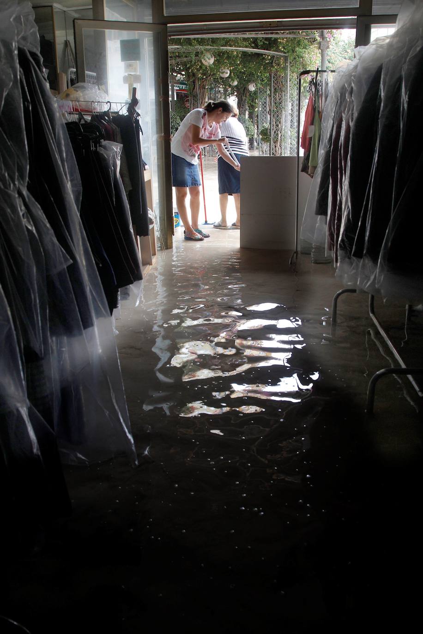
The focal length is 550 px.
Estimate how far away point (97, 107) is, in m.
2.961
